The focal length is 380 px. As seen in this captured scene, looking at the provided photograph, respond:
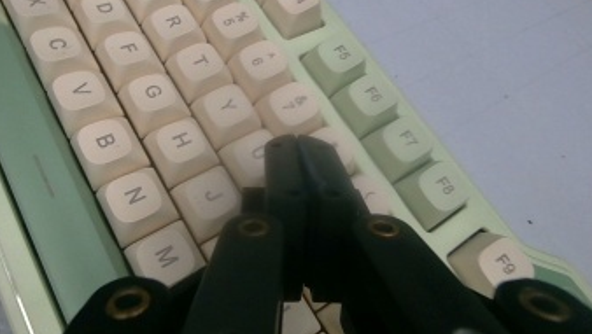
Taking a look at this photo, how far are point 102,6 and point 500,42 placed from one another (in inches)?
8.68

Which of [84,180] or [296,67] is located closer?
[84,180]

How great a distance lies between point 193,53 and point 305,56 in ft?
0.135

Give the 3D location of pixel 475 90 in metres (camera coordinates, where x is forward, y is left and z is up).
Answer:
(0.210, -0.096, 0.041)

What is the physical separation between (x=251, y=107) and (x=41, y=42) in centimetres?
6.8

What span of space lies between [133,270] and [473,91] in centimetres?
18.9

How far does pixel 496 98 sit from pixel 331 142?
0.136m

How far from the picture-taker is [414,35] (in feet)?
0.704

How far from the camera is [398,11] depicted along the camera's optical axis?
0.722 ft

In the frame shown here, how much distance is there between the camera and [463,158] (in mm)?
187

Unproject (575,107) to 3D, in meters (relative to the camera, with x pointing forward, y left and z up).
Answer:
(0.230, -0.160, 0.035)

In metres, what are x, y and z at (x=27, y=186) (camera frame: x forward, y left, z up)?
(0.095, 0.071, -0.005)

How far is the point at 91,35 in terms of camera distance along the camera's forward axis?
120 millimetres

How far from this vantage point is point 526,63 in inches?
9.24

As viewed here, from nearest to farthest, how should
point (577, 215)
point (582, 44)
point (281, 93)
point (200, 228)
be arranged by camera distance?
1. point (200, 228)
2. point (281, 93)
3. point (577, 215)
4. point (582, 44)

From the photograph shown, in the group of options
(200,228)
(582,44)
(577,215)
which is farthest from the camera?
(582,44)

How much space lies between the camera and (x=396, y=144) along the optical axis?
0.416 feet

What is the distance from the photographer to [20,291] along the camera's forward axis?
9.0cm

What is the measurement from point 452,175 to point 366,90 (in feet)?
0.129

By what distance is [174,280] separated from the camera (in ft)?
0.312

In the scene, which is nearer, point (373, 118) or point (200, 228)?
point (200, 228)

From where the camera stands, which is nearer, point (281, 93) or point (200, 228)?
point (200, 228)

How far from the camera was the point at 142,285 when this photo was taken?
61 millimetres
